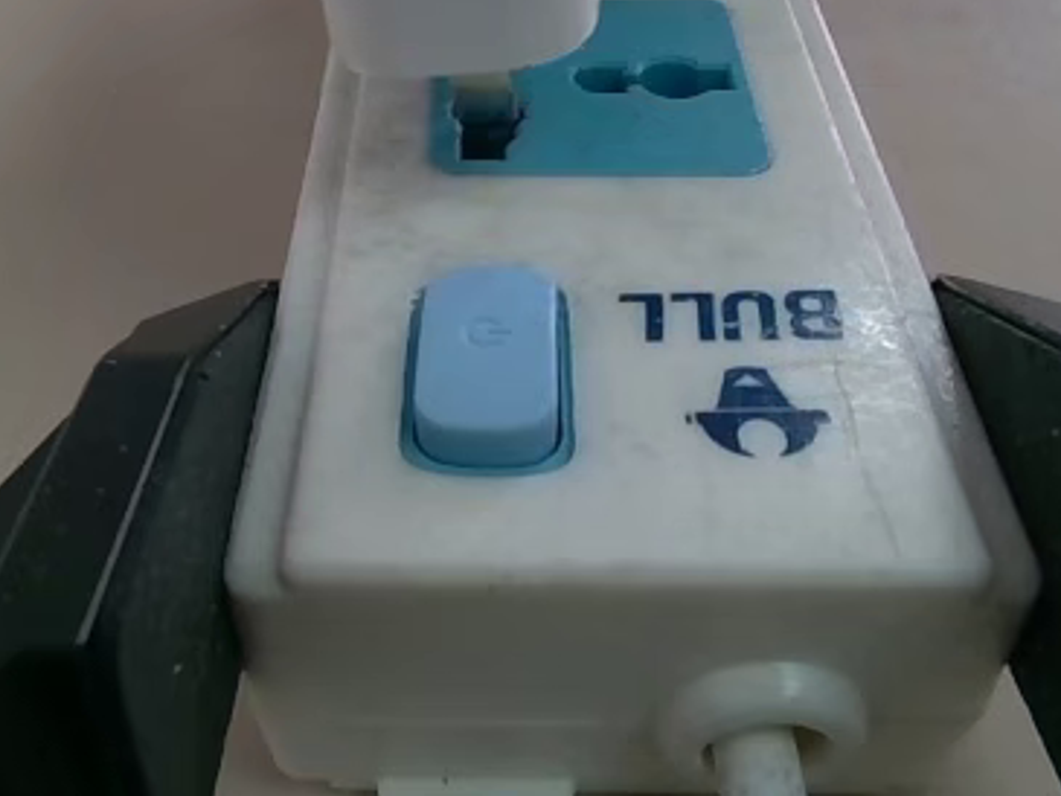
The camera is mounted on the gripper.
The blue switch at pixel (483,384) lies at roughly 8.7 centimeters from the camera.
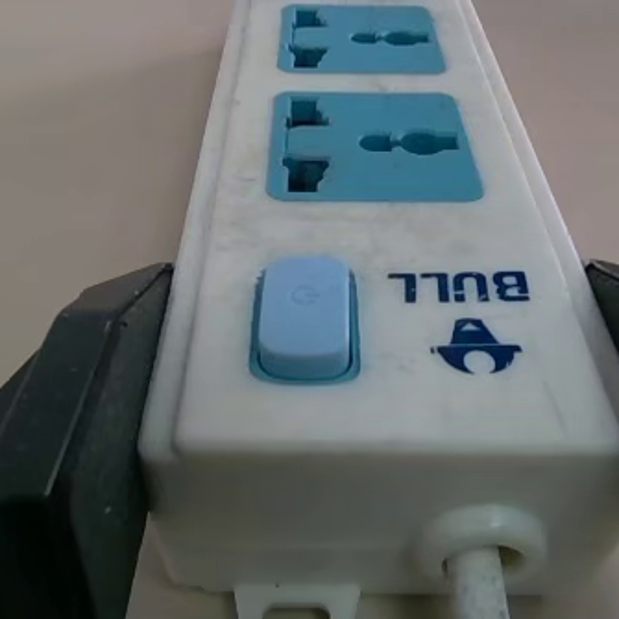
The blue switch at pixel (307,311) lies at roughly 8.6 centimeters from the camera.
